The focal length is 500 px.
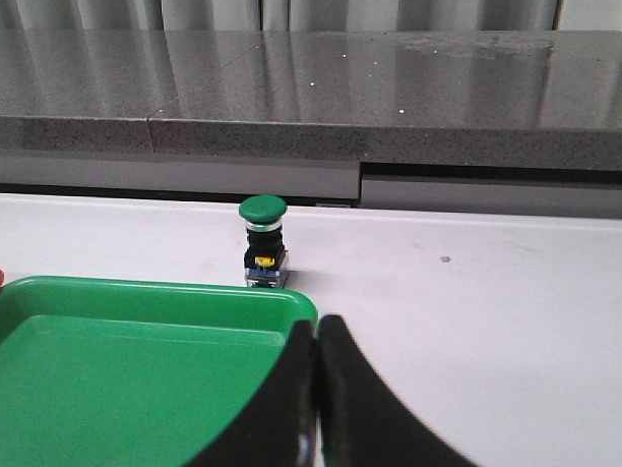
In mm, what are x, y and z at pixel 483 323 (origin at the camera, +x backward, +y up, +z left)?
(-387, -68, -132)

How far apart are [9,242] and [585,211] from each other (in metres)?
0.589

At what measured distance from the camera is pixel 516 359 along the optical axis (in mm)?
354

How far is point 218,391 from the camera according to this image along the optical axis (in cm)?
33.2

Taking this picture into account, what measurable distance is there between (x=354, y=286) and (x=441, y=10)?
0.793 metres

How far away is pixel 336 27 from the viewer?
102.7 centimetres

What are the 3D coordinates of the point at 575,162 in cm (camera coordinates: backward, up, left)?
(-48.0, 6.8, -25.3)

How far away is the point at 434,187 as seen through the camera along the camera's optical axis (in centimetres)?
53.2

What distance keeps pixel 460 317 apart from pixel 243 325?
0.168 meters

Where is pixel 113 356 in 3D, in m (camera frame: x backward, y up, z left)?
(-0.362, -0.087, 0.141)

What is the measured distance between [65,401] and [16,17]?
1.075 m

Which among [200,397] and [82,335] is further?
[82,335]

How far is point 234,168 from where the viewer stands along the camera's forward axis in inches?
21.87

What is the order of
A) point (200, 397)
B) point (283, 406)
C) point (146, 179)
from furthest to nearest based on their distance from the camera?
1. point (146, 179)
2. point (200, 397)
3. point (283, 406)

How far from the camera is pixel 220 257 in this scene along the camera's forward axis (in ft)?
1.553

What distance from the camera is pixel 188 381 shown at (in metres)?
0.341

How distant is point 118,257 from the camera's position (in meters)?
0.478

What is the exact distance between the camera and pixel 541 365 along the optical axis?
349 mm

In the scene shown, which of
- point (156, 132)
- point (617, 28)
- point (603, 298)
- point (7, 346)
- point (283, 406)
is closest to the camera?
point (283, 406)

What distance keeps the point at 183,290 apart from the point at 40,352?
108 millimetres

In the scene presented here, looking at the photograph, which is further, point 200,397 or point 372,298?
point 372,298

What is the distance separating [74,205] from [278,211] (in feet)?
1.012

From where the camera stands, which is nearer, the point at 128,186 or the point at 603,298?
the point at 603,298
